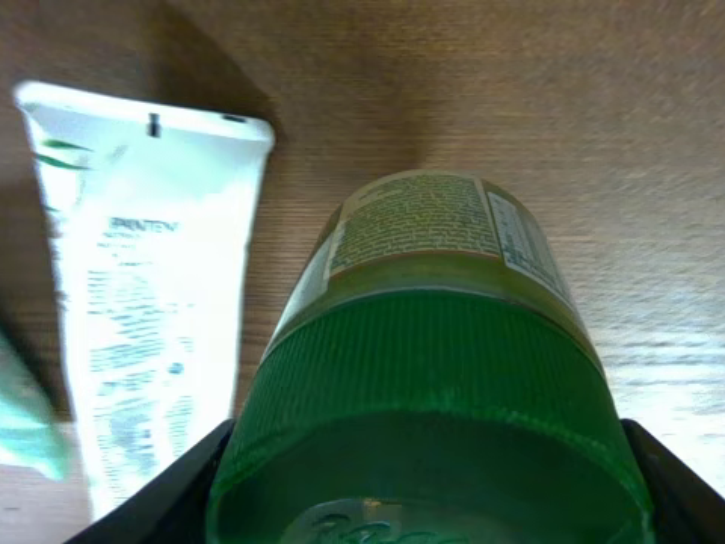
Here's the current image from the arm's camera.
Check whether the green ribbed lid near (426, 348) sits less than 2 cm away from the jaw tips. (yes/no)
No.
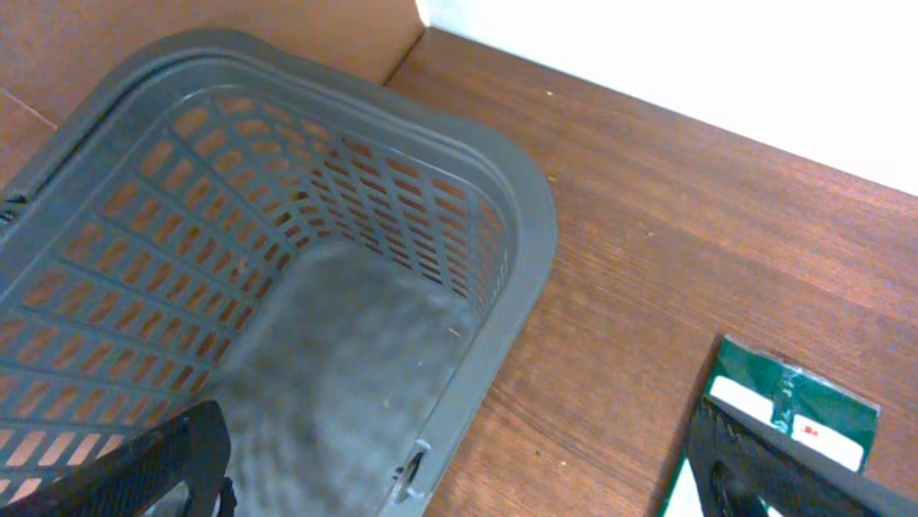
Check whether the grey basket near (531, 216) sits less than 30 cm away from the jaw tips. (yes/no)
Yes.
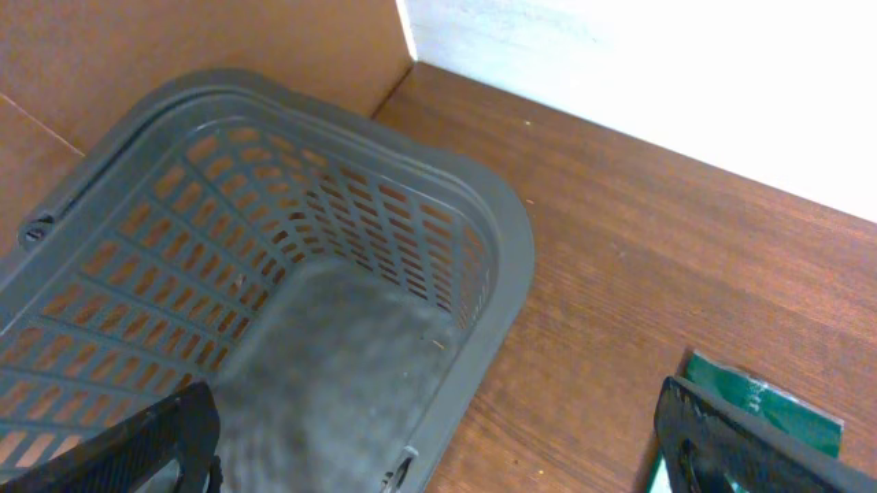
Check whether the grey slotted basket near (343, 274) sits less than 100 cm away from the jaw tips. (yes/no)
Yes.
